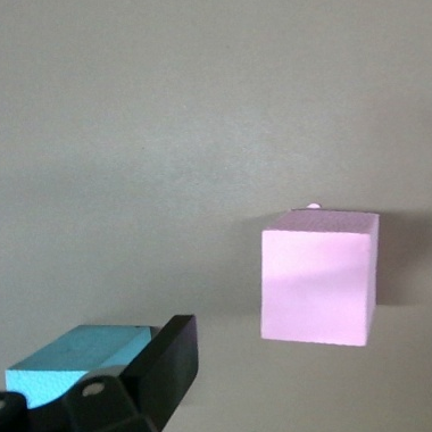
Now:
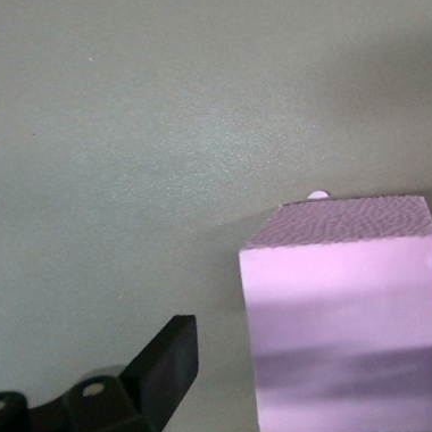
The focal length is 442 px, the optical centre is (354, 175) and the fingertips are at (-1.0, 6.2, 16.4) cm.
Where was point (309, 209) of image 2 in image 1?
[307, 214]
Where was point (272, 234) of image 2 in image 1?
[281, 224]
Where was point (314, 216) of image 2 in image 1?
[309, 217]
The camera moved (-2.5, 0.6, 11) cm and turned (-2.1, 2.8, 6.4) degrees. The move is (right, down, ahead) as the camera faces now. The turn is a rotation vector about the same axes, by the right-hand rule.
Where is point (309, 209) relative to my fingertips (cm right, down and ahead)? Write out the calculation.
Match in image 1: (307, 214)
Lens distortion: small, but there's too little parallax to triangulate reliably
Depth by eye ≈ 17.7 cm
Right of the camera = (x − centre x) × depth ÷ focal length = (309 − 354) × 17.7 ÷ 442 = -1.8 cm
Down from the camera = (y − centre y) × depth ÷ focal length = (209 − 175) × 17.7 ÷ 442 = 1.4 cm
From the fingertips = (right, down, depth) − fingertips = (-1.8, 1.4, 17.7) − (-1.0, 6.2, 16.4) = (-0.8, -4.8, 1.3) cm
Would closing now pinch that exact spot? no
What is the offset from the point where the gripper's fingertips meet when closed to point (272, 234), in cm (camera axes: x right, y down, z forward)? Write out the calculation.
Match in image 1: (281, 224)
Lens distortion: small, but there's too little parallax to triangulate reliably
Depth by eye ≈ 14.7 cm
Right of the camera = (x − centre x) × depth ÷ focal length = (272 − 354) × 14.7 ÷ 442 = -2.7 cm
Down from the camera = (y − centre y) × depth ÷ focal length = (234 − 175) × 14.7 ÷ 442 = 2.0 cm
From the fingertips = (right, down, depth) − fingertips = (-2.7, 2.0, 14.7) − (-1.0, 6.2, 16.4) = (-1.7, -4.2, -1.7) cm
Would closing now pinch that exact spot? no
